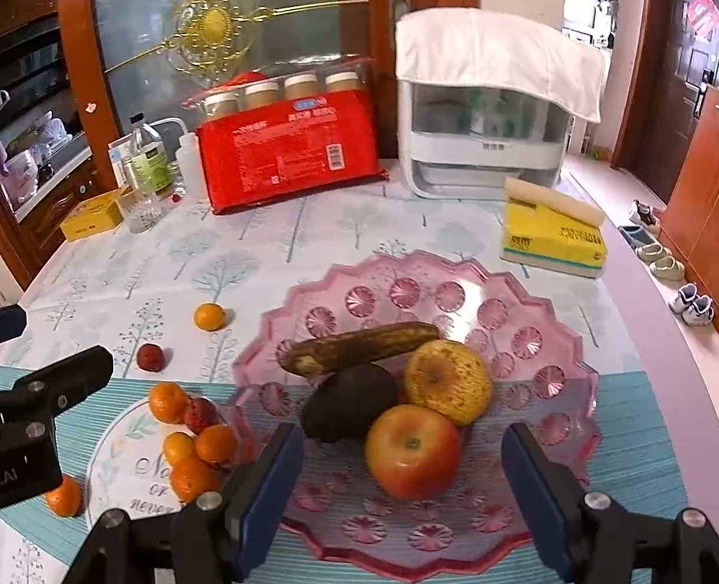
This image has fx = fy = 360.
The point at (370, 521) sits 19.9 cm from the camera.
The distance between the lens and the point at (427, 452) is 21.0 cm.
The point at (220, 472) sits 24.6 cm from the camera.
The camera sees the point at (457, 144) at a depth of 45.8 cm.
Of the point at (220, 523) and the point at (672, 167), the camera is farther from the point at (672, 167).
